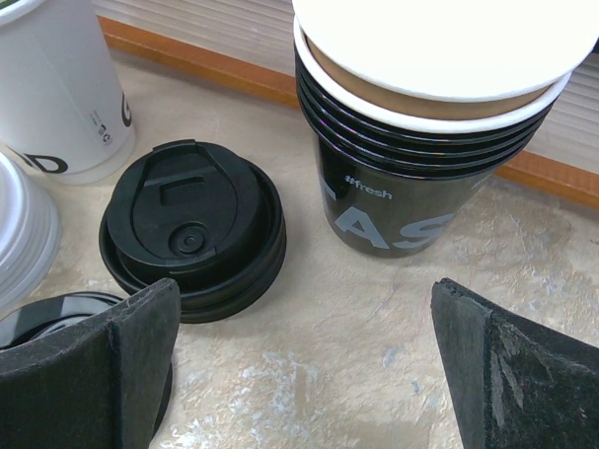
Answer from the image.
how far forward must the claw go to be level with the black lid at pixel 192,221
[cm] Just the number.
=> 4.6
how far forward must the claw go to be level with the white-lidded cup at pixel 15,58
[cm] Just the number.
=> 8.0
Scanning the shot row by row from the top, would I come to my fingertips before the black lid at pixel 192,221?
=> no
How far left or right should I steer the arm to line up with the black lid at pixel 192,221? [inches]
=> 2.0 to the left
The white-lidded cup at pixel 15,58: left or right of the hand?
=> left
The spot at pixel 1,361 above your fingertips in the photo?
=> no
